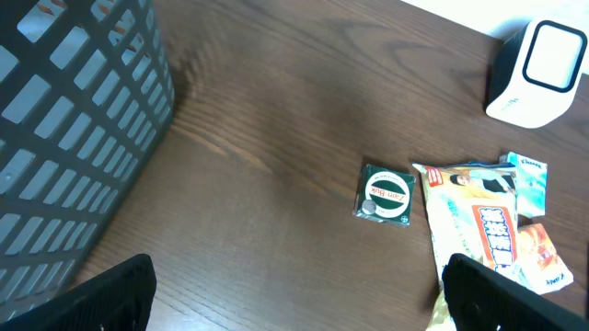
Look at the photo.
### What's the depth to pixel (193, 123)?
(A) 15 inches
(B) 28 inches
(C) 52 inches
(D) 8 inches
A

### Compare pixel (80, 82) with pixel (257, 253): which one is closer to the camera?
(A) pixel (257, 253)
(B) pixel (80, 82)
B

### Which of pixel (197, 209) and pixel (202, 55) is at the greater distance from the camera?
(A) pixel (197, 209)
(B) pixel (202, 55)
B

